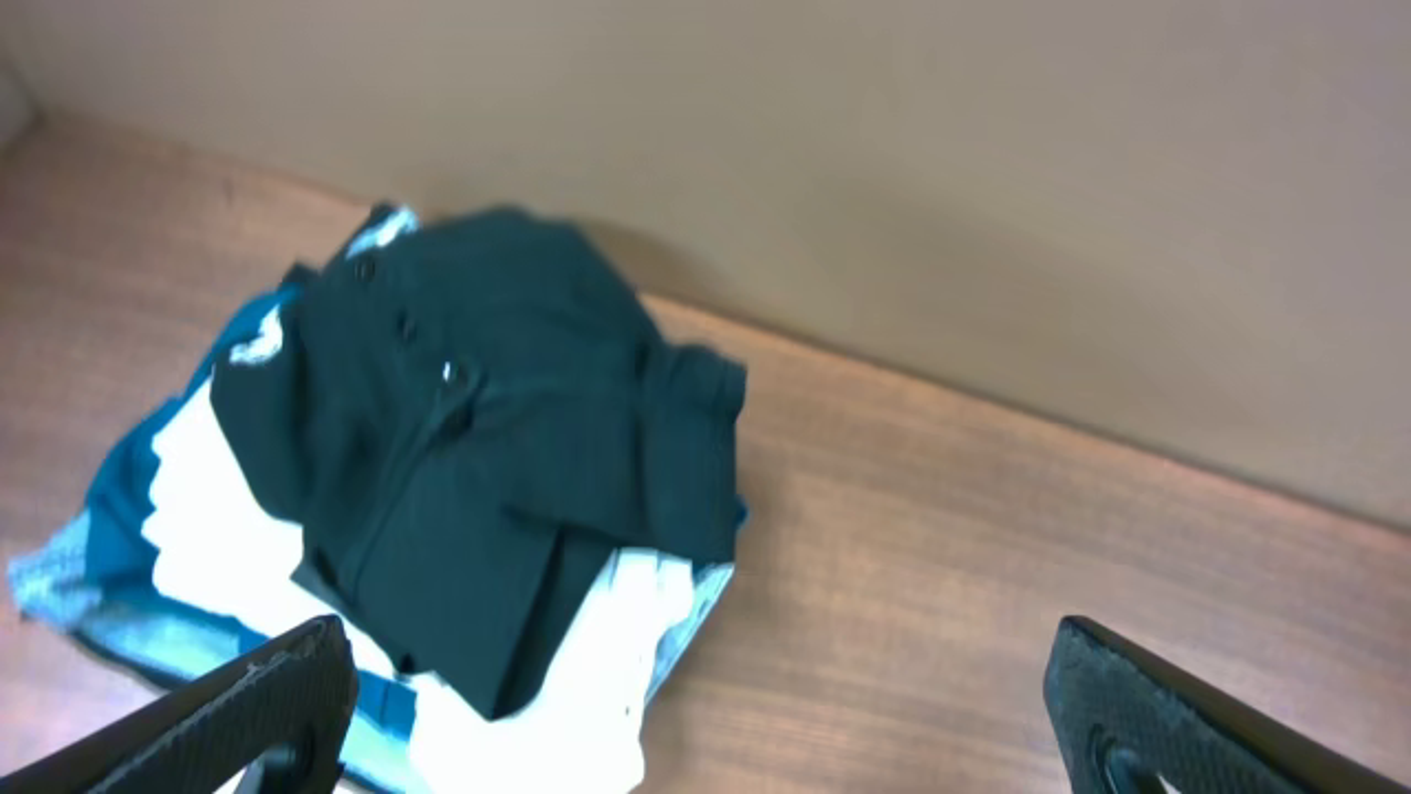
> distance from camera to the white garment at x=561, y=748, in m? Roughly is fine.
0.28 meters
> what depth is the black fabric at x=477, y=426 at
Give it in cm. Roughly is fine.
27 centimeters
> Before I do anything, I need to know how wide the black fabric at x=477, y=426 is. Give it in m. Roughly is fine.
0.17 meters
